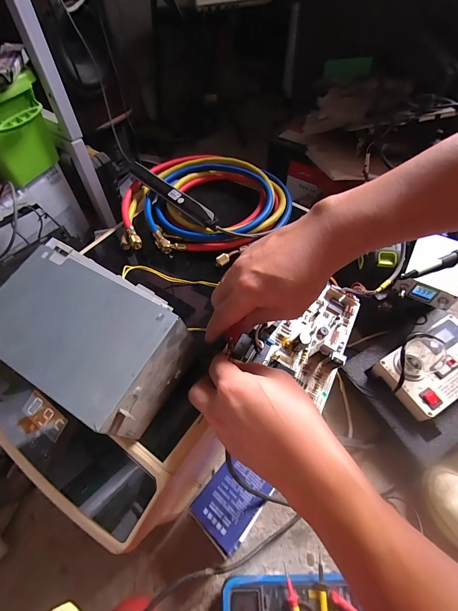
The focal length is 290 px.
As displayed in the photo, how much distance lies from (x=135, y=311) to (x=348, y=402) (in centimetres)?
49.5

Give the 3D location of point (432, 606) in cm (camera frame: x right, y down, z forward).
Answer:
(12.0, 17.7, 17.2)

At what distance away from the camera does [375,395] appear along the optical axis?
543 millimetres

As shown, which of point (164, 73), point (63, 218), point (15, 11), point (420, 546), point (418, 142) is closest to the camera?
point (420, 546)

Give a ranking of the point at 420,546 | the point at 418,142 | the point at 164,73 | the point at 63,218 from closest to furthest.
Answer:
the point at 420,546 < the point at 418,142 < the point at 63,218 < the point at 164,73

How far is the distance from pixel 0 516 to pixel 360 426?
656mm

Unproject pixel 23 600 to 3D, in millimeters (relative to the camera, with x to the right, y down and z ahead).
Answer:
(-321, 460, 456)

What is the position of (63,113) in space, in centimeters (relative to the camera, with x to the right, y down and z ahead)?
(-36.0, -41.9, 63.8)

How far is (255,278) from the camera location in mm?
244

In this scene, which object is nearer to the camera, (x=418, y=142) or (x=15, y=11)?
(x=15, y=11)

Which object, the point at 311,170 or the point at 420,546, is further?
the point at 311,170

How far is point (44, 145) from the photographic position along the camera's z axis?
2.128ft

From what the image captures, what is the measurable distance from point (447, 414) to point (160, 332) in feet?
1.840

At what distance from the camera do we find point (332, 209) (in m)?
0.239

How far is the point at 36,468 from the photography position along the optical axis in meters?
0.310

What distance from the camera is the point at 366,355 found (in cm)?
58.9

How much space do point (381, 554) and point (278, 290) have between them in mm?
185

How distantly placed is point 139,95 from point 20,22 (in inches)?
34.82

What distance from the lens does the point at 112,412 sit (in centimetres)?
22.2

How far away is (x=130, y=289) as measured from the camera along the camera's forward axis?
0.876 ft

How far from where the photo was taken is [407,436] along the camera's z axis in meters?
0.507

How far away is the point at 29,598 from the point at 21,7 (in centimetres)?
97.4

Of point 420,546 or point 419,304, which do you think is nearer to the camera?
point 420,546
